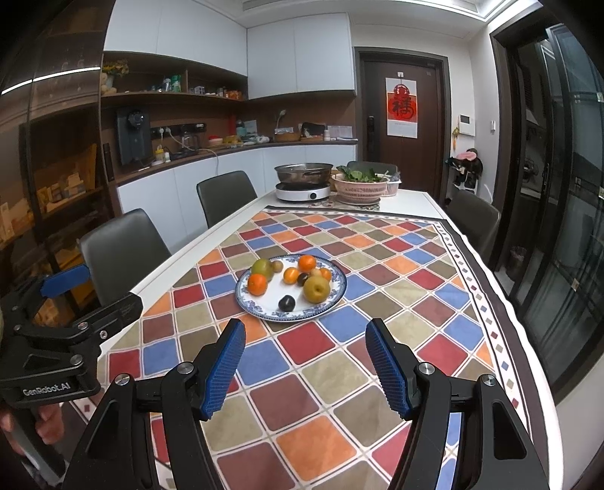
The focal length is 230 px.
Operator: nearer the camera? the green fruit at (262, 267) or the steel pan at (304, 172)
(1) the steel pan
(2) the green fruit
Robot: (2)
Operator: What's the distance to point (163, 227) from the camera position?
(1) 69.5 cm
(2) 44.7 cm
(3) 108.0 cm
(4) 167.9 cm
Robot: (3)
Operator: is the yellow pear at (316, 289) further away than 16 cm from cam
(1) Yes
(2) No
Robot: (1)
